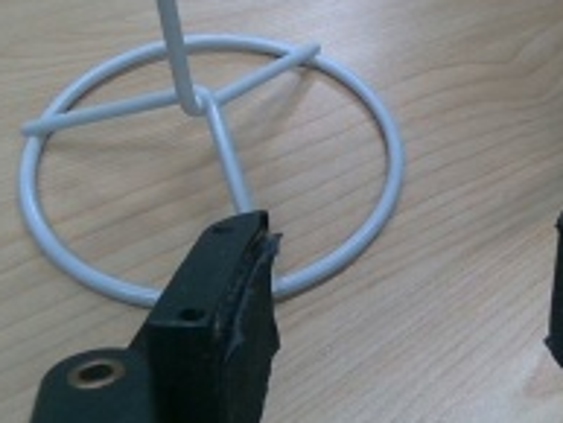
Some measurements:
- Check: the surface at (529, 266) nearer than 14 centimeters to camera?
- no
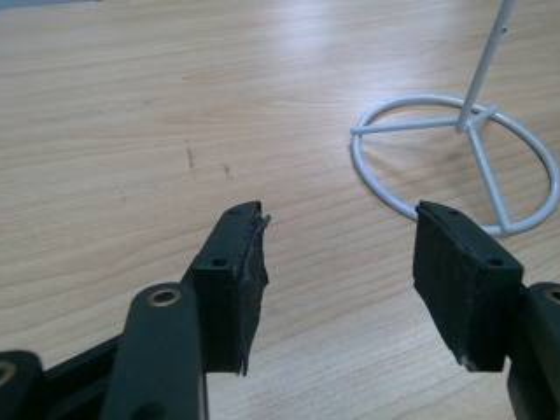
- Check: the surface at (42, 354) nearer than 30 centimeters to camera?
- yes
